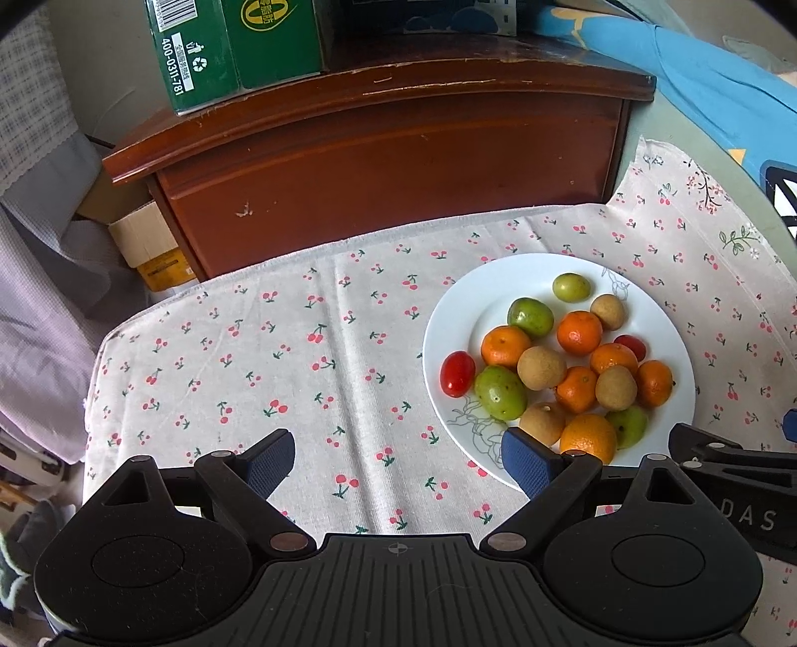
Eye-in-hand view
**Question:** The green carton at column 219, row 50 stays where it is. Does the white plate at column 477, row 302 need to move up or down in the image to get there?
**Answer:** up

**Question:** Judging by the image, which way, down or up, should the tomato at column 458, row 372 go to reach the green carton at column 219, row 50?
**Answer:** up

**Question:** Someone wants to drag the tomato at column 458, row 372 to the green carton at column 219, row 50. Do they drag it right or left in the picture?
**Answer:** left

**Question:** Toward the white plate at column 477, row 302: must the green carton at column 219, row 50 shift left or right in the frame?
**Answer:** right

